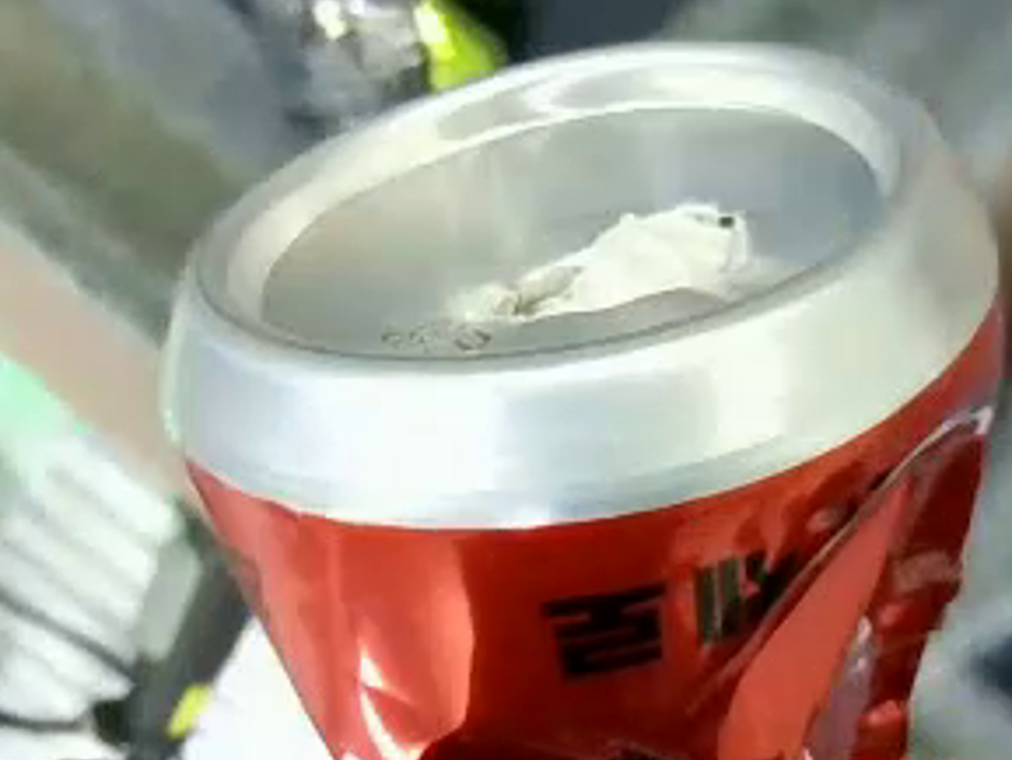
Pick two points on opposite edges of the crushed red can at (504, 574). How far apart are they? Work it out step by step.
Actual size ≈ 5.4 cm
Edge pixels: (246, 574), (957, 574)
Size in pixels = 957 - 246 = 711 px
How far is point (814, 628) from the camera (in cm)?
8.6
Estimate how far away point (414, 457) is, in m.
0.08
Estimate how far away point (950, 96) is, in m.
0.22
